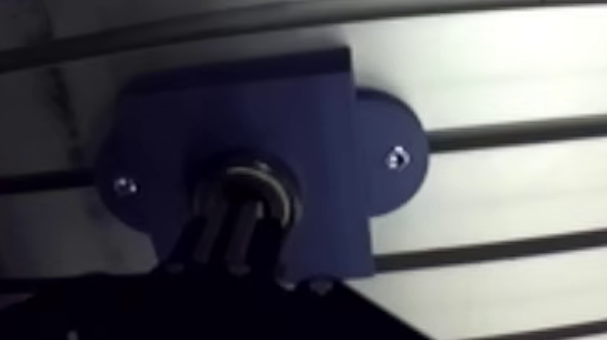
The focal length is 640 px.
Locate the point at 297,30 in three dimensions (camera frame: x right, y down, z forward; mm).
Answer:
(-2, -45, 203)

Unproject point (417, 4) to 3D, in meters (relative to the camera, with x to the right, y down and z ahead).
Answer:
(0.037, -0.054, 0.202)

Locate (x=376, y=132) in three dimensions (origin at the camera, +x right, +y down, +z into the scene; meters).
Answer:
(0.024, -0.012, 0.210)

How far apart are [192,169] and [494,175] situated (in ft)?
0.35

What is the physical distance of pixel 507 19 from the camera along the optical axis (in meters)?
0.20

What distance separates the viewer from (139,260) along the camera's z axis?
0.25 metres

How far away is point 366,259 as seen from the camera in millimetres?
213

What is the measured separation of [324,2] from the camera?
0.667 ft

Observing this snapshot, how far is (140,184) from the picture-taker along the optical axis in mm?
205

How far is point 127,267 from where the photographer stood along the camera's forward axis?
0.25m

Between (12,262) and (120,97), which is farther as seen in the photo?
(12,262)

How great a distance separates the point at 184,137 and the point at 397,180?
7.3 cm

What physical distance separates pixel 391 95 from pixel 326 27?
0.03 metres

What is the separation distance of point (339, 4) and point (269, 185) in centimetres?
6.3

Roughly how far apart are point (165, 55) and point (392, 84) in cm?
7.7

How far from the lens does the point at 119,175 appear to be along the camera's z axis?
223 mm

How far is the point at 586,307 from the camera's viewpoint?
0.25 meters

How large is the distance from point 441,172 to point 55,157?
5.66 inches

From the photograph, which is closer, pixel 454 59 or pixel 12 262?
pixel 454 59

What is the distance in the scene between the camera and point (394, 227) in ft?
0.77

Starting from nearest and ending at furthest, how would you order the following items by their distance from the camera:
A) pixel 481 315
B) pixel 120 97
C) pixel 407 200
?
1. pixel 120 97
2. pixel 407 200
3. pixel 481 315

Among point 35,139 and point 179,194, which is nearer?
point 179,194

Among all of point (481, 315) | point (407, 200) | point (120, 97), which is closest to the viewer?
point (120, 97)
